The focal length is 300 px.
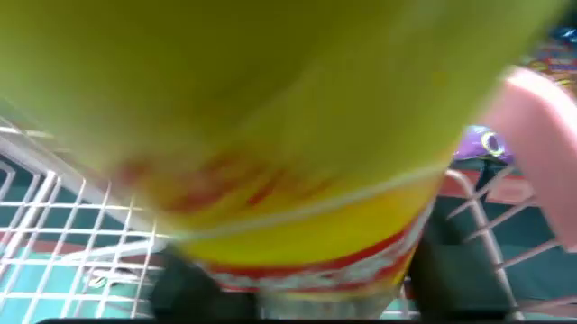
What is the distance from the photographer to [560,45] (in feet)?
1.435

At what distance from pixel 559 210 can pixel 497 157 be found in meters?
0.272

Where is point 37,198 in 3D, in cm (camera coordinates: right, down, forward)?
(-21.9, 2.7, 25.2)

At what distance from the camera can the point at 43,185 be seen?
0.255 m

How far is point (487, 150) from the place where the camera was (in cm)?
34.5

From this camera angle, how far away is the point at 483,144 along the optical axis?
0.349m

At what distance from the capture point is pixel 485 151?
344mm

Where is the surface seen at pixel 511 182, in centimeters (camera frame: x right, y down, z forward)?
(26.6, 1.8, 34.8)

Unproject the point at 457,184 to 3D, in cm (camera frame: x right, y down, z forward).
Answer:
(20.2, 2.1, 35.0)

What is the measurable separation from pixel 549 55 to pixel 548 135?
436 millimetres

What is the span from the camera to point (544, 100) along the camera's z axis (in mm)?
118

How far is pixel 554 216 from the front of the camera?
0.116 m

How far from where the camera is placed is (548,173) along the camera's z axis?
11.7 cm

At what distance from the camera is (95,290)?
27.3 cm
